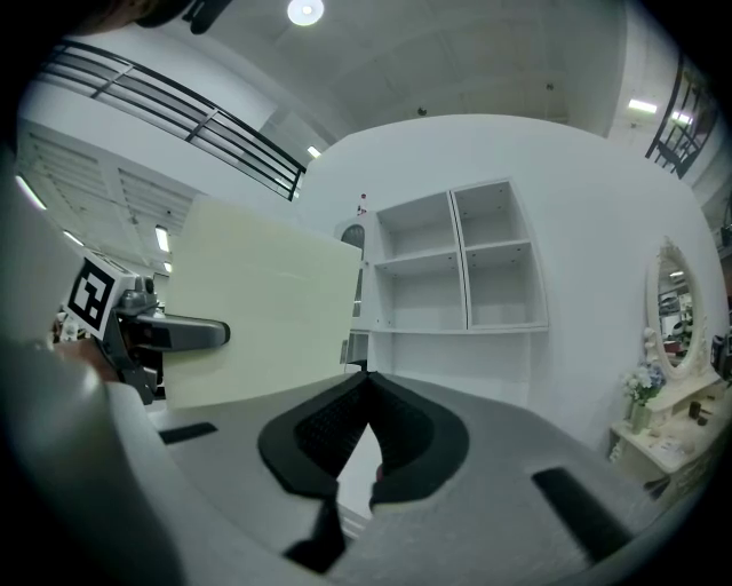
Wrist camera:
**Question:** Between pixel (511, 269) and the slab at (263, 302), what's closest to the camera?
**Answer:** the slab at (263, 302)

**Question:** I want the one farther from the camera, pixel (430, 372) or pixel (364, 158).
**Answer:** pixel (364, 158)

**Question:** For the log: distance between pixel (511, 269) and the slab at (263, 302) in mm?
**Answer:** 970mm

